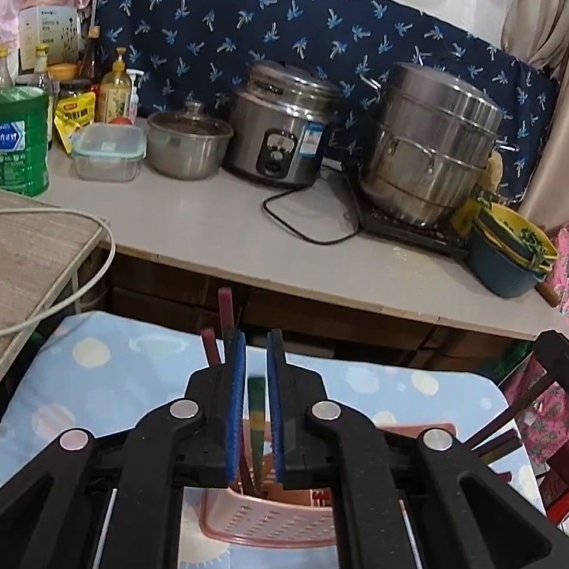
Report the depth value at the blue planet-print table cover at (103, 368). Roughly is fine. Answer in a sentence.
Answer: From the viewpoint of this photo, the blue planet-print table cover at (103, 368) is 377 mm away.
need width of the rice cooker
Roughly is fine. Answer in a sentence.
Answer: The rice cooker is approximately 227 mm in width.
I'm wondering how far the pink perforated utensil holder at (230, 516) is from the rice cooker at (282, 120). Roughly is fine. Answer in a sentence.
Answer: A string stretched from the rice cooker at (282, 120) to the pink perforated utensil holder at (230, 516) would measure 690 mm.
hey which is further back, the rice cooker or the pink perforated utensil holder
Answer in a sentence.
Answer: Out of the rice cooker and the pink perforated utensil holder, the one further from the camera is the rice cooker.
